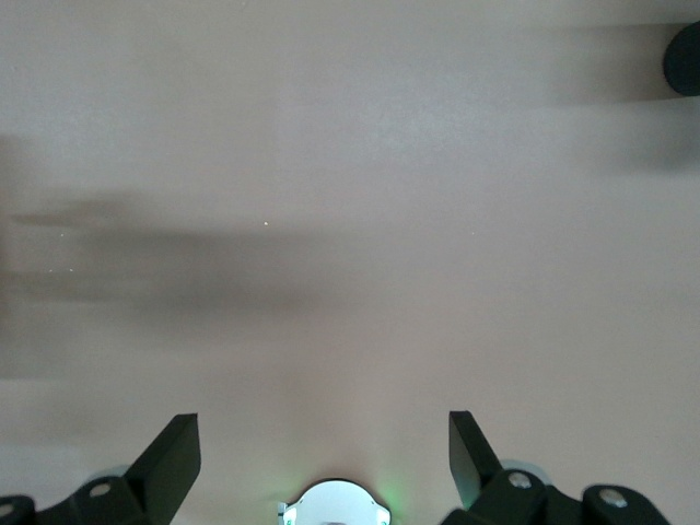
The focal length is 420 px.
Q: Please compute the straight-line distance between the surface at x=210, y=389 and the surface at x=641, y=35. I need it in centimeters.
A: Roughly 82.9 centimeters
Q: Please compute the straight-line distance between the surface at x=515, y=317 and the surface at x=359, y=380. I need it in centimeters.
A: Roughly 27.1 centimeters
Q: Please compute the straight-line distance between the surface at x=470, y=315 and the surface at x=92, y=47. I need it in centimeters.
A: Roughly 67.1 centimeters
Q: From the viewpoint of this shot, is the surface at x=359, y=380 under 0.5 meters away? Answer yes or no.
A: No
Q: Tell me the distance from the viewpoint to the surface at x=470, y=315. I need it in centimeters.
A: Roughly 66.9 centimeters
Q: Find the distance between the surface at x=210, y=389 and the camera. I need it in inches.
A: Roughly 27.6 inches
